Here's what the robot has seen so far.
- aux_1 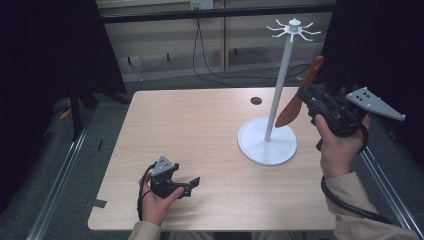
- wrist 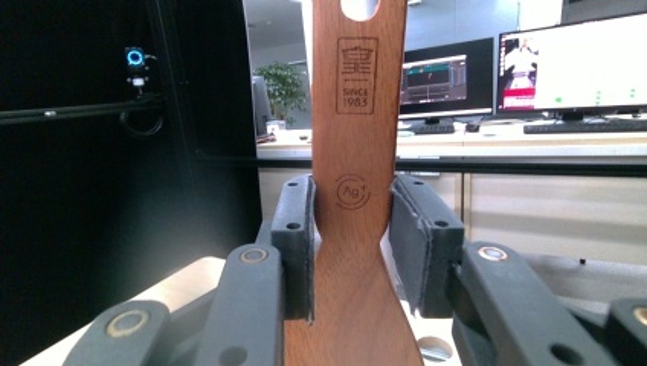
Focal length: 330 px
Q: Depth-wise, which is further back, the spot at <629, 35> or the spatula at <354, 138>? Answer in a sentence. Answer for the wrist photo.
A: Between the spot at <629, 35> and the spatula at <354, 138>, the more distant from the lens is the spot at <629, 35>.
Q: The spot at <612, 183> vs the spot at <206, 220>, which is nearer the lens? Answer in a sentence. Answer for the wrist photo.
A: For the spot at <612, 183> versus the spot at <206, 220>, closer to the camera is the spot at <612, 183>.
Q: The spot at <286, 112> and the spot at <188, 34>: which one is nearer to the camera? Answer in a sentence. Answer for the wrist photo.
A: Between the spot at <286, 112> and the spot at <188, 34>, the lens is nearest to the spot at <188, 34>.
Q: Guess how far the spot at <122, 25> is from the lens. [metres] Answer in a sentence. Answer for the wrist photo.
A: In camera coordinates, the spot at <122, 25> has a depth of 1.47 meters.
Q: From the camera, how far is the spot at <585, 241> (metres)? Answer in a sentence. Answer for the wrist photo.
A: The spot at <585, 241> lies at roughly 1.35 meters from the camera.
